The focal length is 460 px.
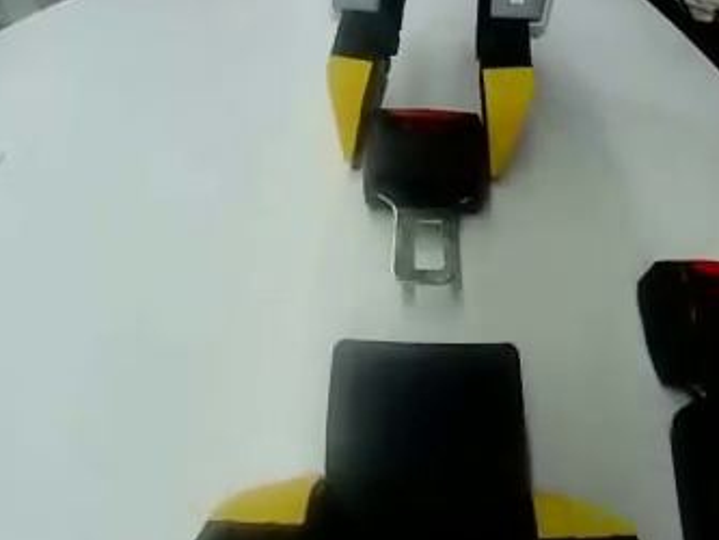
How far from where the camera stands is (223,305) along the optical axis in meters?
0.169

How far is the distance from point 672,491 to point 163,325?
193 millimetres

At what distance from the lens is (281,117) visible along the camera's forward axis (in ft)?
0.783

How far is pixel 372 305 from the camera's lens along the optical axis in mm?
164

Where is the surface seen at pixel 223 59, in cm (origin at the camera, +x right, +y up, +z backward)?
(-10.0, 14.9, -29.2)

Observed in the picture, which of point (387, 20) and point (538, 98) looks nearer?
point (387, 20)

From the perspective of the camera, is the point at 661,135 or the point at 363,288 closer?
the point at 363,288

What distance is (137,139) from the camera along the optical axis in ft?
0.802

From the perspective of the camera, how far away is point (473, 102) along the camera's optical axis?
0.776 feet

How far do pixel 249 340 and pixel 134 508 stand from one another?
7.4 centimetres

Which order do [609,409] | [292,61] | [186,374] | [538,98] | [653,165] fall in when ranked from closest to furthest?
[609,409]
[186,374]
[653,165]
[538,98]
[292,61]

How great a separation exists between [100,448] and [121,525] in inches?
1.19

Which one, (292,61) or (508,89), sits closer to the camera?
(508,89)

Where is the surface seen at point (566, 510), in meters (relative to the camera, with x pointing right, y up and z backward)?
(0.045, -0.055, -0.085)

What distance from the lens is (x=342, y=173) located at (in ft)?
0.680

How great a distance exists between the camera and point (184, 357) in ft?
0.517

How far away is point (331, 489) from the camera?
0.323 feet

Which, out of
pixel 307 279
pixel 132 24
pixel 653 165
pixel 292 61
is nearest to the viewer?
pixel 307 279

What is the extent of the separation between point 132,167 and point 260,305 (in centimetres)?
12.9

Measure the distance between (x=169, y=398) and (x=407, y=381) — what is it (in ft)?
0.291

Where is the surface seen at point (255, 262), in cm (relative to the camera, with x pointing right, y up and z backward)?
(-4.2, 0.3, -18.1)

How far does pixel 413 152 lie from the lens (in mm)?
179

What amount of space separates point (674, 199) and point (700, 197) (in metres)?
0.020
